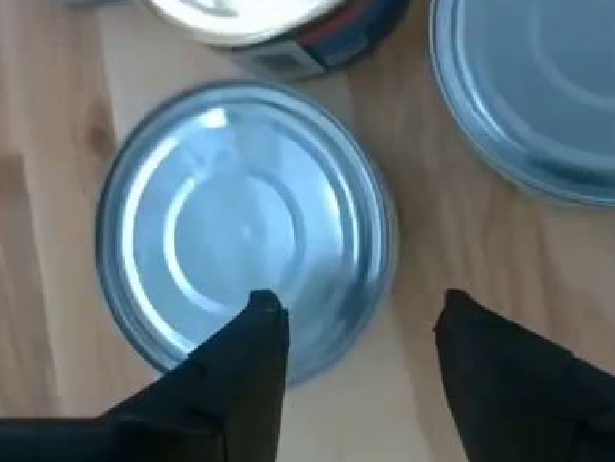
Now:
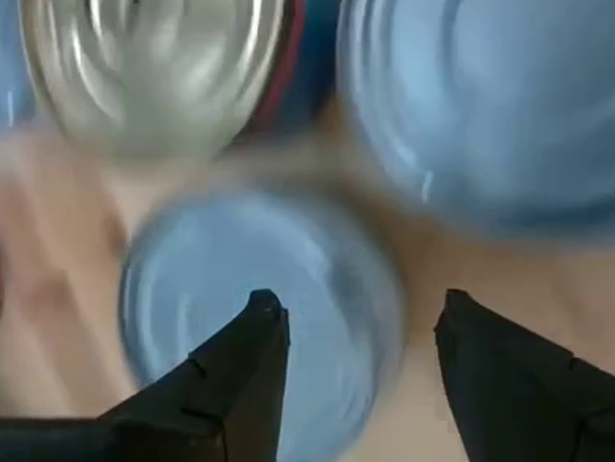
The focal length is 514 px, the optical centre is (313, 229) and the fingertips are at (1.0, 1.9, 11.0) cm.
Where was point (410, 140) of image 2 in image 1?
[483, 91]
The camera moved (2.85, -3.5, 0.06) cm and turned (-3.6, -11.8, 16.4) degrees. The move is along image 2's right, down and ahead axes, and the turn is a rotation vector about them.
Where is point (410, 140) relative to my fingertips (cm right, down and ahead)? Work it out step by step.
In image 1: (483, 91)
Lens distortion: small
Without the rotation = (483, 91) rotated by (3.6, 11.8, -16.4) degrees = (557, -22)
Shift in y = -22 - 140 = -162 px
Pixels from centre = -22 - 229 = -251 px
Depth = (focal length * move down - pixels from centre * move ahead) / shift = (514 * (-3.5) - (-251) * 0.06) / (-162) = (-1799 - (-15.06)) / (-162) = -1783.94 / (-162) = 11.0 cm
Right of the camera = (x - centre x) * depth / focal length = (410 - 313) * 11.0 / 514 = 2.1 cm
Down from the camera = (y - centre y) * depth / focal length = (140 - 229) * 11.0 / 514 = -1.9 cm
From the fingertips = (right, down, depth) - fingertips = (2.1, -1.9, 11.0) - (1.0, 1.9, 11.0) = (1.1, -3.8, 0.0) cm
Would the fingertips close on that exact spot? no
